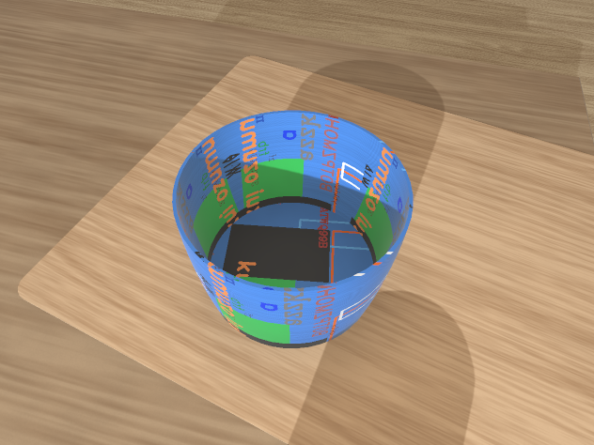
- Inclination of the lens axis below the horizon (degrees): 52
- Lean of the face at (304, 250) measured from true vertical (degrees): 90
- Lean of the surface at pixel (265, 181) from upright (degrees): 7
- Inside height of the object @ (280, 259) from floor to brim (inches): 2.9
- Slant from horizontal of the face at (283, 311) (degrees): 87
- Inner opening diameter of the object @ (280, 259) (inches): 4.6
